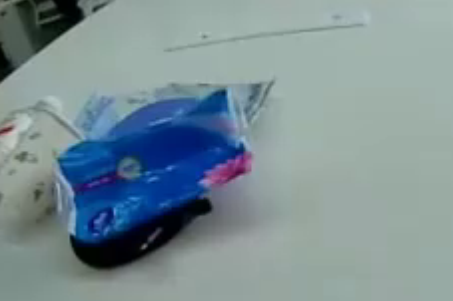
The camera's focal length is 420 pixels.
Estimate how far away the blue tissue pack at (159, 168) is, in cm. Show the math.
True size ≈ 14.0 cm
Opposite edges: (67, 220), (245, 121)
Size in pixels = √((245 - 67)² + (220 - 121)²) = 204 px
Depth = focal length × true size / size in pixels = 420 × 14.0 / 204 = 28.8 cm
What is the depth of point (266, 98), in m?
0.40
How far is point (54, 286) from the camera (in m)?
0.27
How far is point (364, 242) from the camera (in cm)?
24.1
